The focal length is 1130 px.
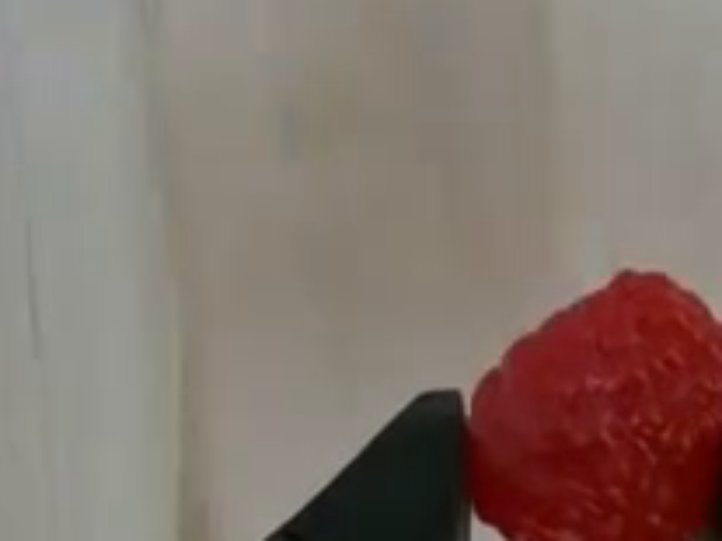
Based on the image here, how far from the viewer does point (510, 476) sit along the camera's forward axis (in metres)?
0.084

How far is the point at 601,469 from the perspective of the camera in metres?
0.082

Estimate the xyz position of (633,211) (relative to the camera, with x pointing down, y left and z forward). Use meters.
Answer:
(-0.006, -0.030, 0.121)

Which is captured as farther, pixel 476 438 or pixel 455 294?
pixel 455 294

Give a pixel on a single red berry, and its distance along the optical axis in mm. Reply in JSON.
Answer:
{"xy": [601, 434], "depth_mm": 81}

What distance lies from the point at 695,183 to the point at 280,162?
4.5 centimetres

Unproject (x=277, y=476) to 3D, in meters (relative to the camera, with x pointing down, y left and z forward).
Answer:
(0.024, 0.009, 0.133)

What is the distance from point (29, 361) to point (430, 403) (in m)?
0.053

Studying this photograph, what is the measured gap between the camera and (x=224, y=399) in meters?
0.131

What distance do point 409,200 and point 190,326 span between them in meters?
0.029

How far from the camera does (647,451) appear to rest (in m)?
0.082

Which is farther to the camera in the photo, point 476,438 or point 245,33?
point 245,33

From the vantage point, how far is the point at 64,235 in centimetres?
12.8

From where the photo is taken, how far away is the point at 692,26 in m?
0.116

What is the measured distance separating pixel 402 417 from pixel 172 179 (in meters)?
0.043

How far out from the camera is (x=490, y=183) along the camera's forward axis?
122 millimetres

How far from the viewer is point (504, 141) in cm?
12.1
